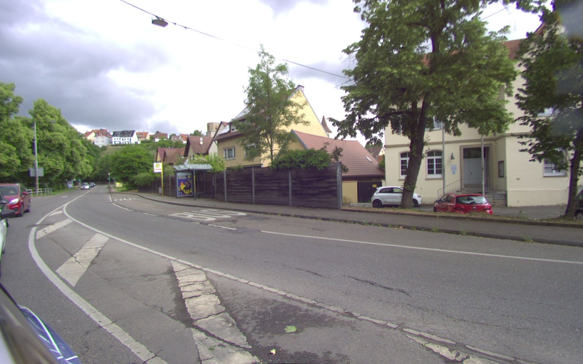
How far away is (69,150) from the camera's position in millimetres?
53883

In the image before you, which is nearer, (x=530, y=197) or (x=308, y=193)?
(x=308, y=193)

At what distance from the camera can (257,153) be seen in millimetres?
16779

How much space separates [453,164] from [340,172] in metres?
14.2

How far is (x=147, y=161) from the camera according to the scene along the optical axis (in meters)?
48.8

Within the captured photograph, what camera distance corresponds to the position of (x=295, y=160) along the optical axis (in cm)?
1465

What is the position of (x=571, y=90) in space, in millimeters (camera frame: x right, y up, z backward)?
(7437, 2309, -7936)

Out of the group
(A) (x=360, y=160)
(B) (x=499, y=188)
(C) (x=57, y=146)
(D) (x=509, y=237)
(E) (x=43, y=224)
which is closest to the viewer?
(D) (x=509, y=237)

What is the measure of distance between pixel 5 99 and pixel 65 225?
34.7 meters

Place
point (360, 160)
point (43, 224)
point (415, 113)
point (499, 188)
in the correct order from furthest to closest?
point (360, 160) > point (499, 188) > point (415, 113) > point (43, 224)

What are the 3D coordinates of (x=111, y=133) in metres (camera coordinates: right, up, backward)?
(-20.60, 5.46, -35.55)

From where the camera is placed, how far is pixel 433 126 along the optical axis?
16.3m

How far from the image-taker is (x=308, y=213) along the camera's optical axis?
12638 millimetres

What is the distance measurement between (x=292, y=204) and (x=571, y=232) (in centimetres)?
1041

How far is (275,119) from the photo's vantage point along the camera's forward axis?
1685cm

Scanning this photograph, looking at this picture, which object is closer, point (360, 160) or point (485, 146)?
point (485, 146)

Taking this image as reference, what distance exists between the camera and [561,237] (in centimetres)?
682

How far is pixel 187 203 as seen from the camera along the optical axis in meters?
21.2

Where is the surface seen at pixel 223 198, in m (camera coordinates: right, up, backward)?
(-4.21, -1.13, -20.19)

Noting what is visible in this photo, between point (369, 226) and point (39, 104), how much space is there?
60715mm

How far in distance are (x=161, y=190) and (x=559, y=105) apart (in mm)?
31590

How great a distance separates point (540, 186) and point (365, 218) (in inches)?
614

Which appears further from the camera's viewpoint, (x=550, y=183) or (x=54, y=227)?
(x=550, y=183)
